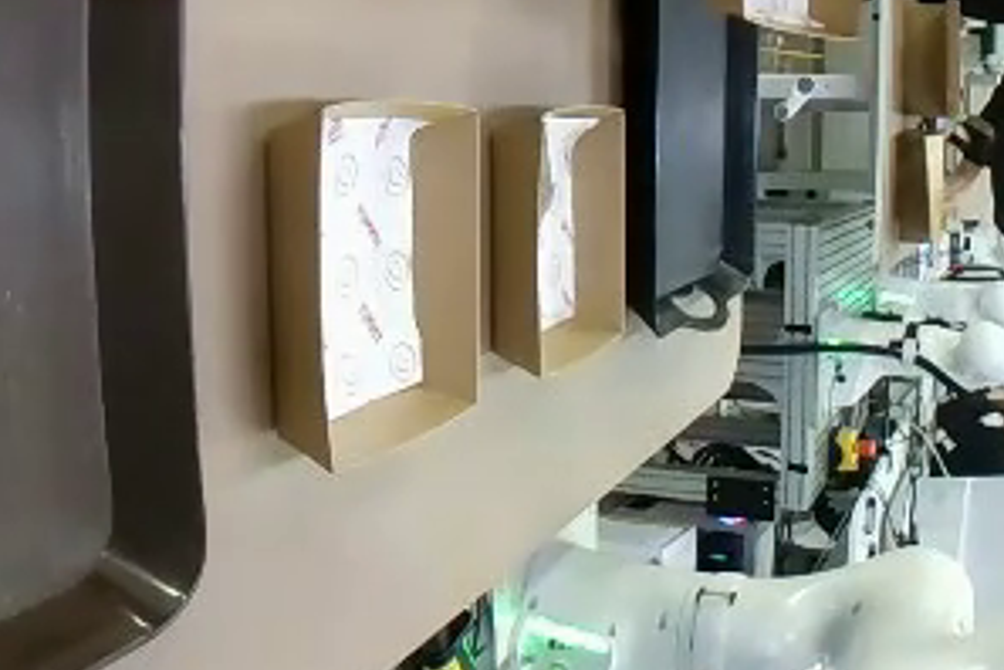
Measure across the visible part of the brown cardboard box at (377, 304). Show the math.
True size: about 15.6 cm
Endpoints: (372, 102), (381, 450)
Size in the image = sqrt((381 - 372)^2 + (450 - 102)^2) = 348 px
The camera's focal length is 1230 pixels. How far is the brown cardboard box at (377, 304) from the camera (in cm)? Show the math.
Depth = focal length * true size / size in the image = 1230 * 15.6 / 348 = 55.1 cm
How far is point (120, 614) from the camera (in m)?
0.379
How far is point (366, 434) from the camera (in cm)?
54.2
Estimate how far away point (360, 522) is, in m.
0.559
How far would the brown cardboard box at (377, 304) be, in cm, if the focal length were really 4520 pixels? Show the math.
Depth = focal length * true size / size in the image = 4520 * 15.6 / 348 = 202.6 cm
